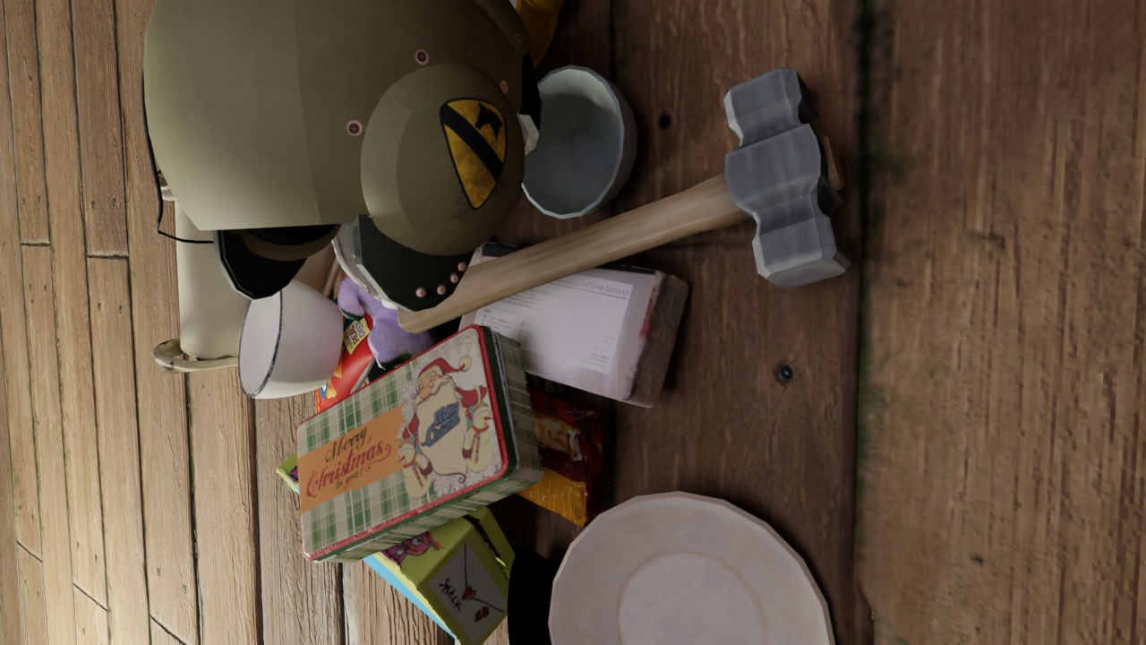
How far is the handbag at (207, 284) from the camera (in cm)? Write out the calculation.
Edges: (166, 181), (162, 369)
Real size ≈ 18.7 cm
Size in pixels = √((166 − 162)² + (369 − 181)²) = 188 px
Focal length ≈ 820 px
Distance = focal length × real size / size in pixels = 820 × 18.7 / 188 = 81.6 cm
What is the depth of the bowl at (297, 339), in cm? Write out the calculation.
Edges: (293, 280), (293, 396)
Real size ≈ 10.8 cm
Size in pixels = 396 − 280 = 116 px
Distance = focal length × real size / size in pixels = 820 × 10.8 / 116 = 76.3 cm
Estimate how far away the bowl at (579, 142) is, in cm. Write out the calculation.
Edges: (579, 66), (579, 217)
Real size ≈ 10.9 cm
Size in pixels = 217 − 66 = 151 px
Distance = focal length × real size / size in pixels = 820 × 10.9 / 151 = 59.2 cm
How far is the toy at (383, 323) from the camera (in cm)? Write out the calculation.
Edges: (339, 284), (430, 347)
Real size ≈ 9.6 cm
Size in pixels = √((430 − 339)² + (347 − 284)²) = 111 px
Distance = focal length × real size / size in pixels = 820 × 9.6 / 111 = 70.9 cm
